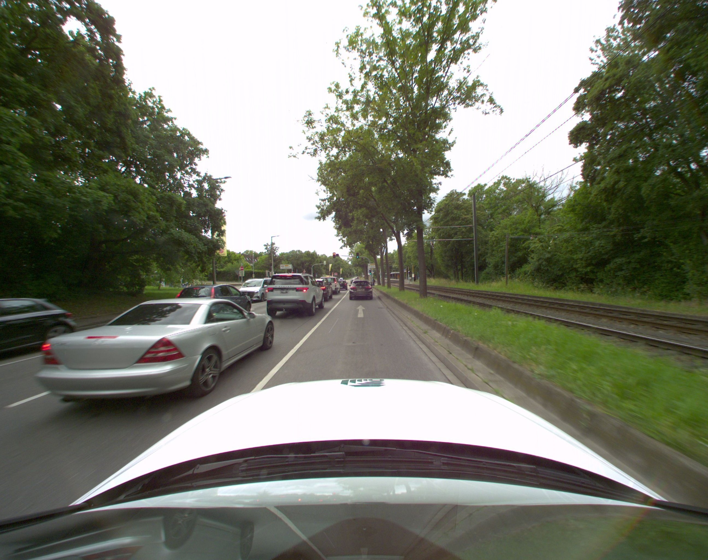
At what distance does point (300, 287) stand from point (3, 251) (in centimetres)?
1277

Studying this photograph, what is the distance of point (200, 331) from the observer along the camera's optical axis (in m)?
3.54

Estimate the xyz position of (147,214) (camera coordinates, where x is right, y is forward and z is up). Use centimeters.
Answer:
(-1027, 1288, 306)

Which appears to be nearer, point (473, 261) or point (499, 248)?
point (499, 248)

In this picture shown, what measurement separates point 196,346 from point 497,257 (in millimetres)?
31295

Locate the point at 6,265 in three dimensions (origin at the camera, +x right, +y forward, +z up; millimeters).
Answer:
(-15742, 11837, 588)

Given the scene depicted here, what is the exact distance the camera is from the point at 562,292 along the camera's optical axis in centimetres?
1710

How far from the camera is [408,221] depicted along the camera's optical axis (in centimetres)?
1289

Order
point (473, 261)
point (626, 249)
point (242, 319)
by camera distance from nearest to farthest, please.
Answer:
point (242, 319)
point (626, 249)
point (473, 261)

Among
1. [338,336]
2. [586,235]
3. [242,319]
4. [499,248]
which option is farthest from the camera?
[499,248]

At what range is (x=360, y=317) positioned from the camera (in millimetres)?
10409

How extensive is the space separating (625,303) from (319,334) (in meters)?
13.6

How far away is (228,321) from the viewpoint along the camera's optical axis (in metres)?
4.31

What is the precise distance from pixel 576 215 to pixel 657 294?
6.27 metres

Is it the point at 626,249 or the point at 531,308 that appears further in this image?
the point at 626,249

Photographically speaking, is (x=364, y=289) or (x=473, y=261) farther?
(x=473, y=261)

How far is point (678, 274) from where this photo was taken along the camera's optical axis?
1349 centimetres

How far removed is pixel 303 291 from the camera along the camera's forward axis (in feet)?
35.1

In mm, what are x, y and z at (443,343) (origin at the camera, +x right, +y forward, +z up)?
(1740, 5449, -1327)

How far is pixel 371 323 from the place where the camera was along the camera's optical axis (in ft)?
29.8

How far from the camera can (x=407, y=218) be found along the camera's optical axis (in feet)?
42.3

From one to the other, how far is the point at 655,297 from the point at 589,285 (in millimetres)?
7597

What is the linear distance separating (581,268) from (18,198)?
29027 millimetres
